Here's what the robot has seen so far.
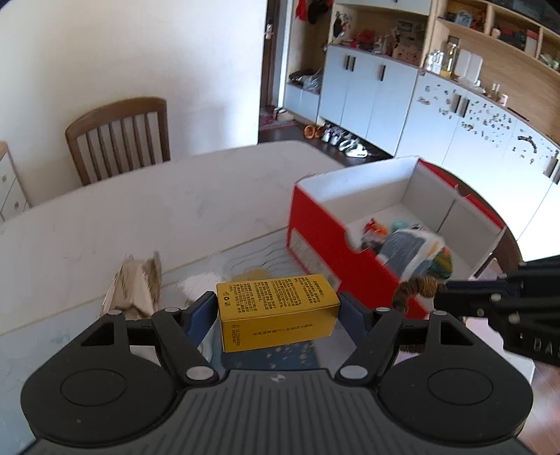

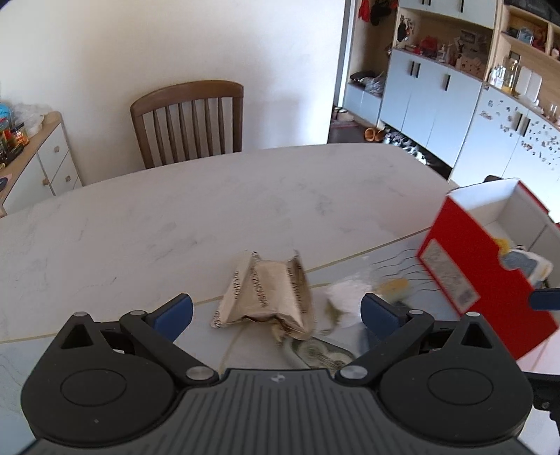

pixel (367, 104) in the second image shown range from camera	247.5 centimetres
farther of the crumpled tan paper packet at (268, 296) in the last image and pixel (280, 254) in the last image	pixel (280, 254) in the last image
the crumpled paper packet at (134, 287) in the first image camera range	26.2 centimetres
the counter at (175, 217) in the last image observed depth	36.1 centimetres
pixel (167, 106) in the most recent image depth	86.9 centimetres
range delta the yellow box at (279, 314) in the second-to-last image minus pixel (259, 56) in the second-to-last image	-97.1 centimetres
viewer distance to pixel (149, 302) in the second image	26.3 centimetres
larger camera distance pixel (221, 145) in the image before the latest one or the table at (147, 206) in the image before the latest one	pixel (221, 145) in the image before the latest one
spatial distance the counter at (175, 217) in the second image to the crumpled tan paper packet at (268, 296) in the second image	20.2 centimetres
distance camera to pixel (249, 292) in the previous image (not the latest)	13.9 centimetres
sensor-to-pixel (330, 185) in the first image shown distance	34.6 centimetres
